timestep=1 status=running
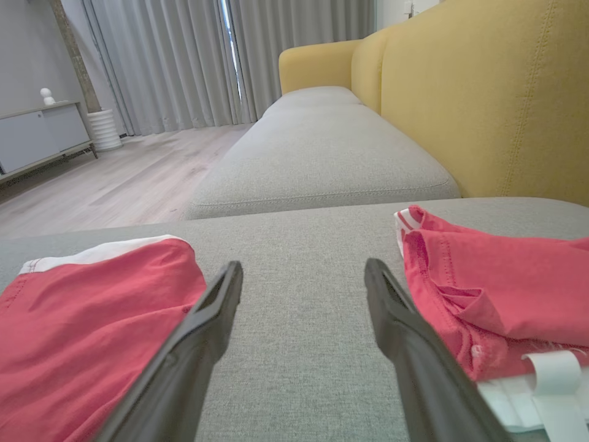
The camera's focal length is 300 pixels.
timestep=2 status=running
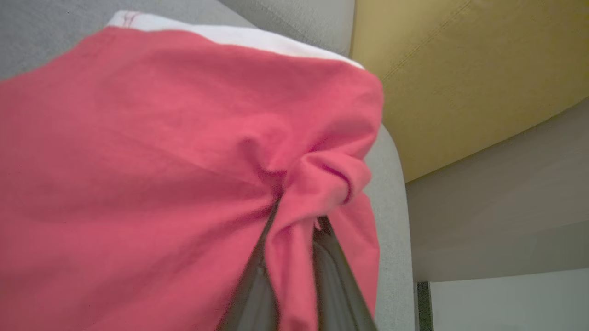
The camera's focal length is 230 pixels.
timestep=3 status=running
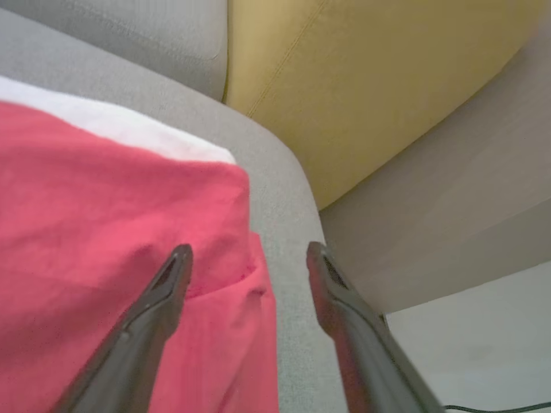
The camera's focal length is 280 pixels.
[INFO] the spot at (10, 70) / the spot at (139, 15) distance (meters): 0.25
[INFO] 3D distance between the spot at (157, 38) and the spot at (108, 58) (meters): 0.13
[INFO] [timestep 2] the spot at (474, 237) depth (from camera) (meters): 0.44
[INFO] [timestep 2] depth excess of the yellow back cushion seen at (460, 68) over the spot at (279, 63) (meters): 0.25
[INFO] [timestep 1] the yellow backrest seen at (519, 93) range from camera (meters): 0.46
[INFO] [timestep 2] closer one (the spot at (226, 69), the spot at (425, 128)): spot at (226, 69)
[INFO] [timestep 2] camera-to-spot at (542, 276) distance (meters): 0.48
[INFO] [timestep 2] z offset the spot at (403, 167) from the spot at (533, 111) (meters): 0.17
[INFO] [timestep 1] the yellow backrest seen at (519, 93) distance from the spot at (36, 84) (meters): 3.42
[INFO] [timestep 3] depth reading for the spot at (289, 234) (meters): 0.29
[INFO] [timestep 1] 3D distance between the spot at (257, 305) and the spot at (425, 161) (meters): 0.53
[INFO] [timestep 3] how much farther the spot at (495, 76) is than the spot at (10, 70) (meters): 0.26
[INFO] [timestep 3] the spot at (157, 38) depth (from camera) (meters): 0.39
